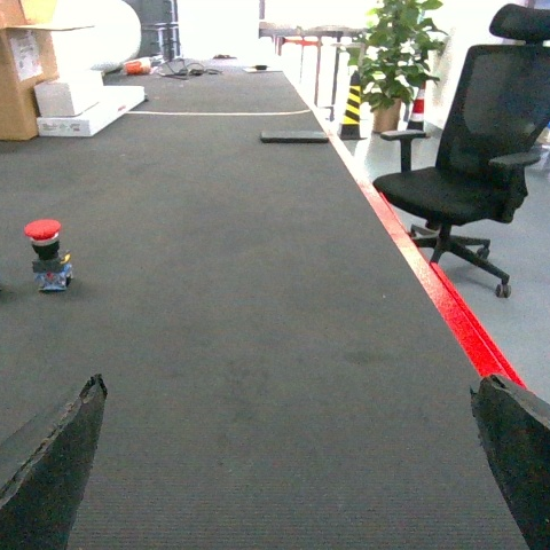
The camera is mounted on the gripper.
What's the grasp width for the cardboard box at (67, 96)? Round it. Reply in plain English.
Around 10 cm, I'd say.
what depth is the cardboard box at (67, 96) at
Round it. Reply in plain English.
Depth: 112 cm.
